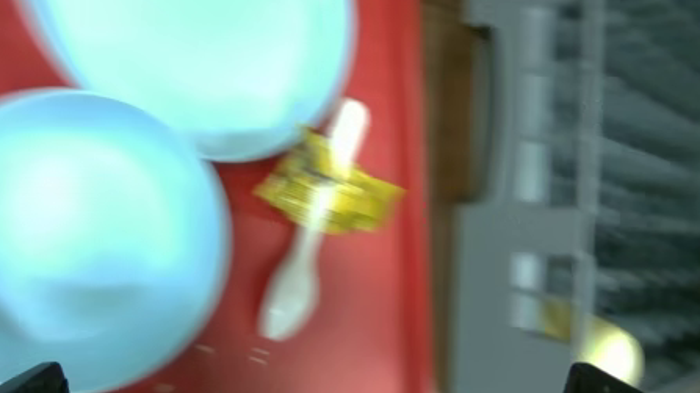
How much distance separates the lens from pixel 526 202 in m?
0.389

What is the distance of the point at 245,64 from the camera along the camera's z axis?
0.293 metres

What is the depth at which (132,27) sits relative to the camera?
250 mm

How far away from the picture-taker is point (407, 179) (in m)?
0.375

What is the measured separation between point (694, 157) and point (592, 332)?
1.414 feet

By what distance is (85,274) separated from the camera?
0.233 metres

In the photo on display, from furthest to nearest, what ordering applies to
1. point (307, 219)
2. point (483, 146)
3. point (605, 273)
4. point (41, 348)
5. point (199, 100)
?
point (605, 273) > point (483, 146) > point (307, 219) > point (199, 100) > point (41, 348)

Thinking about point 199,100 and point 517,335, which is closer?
point 199,100

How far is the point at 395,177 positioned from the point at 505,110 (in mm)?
108

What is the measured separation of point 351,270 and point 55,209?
188 millimetres

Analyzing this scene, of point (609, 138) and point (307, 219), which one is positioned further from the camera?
point (609, 138)

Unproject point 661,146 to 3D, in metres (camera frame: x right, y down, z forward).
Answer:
(0.359, -0.058, 0.604)

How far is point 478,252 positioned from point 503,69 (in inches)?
5.79

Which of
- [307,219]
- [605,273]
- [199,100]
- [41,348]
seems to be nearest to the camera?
[41,348]

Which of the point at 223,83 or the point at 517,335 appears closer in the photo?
the point at 223,83

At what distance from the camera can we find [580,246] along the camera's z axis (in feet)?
1.175

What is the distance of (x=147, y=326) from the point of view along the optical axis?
0.231m

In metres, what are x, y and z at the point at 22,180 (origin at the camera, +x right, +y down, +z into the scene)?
(-0.145, -0.007, 0.216)

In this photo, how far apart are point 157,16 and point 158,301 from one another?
14.6cm

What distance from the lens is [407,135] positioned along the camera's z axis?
0.374m

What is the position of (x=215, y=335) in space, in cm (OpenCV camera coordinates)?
(-7.6, 7.8, 27.9)

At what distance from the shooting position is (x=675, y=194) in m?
0.657
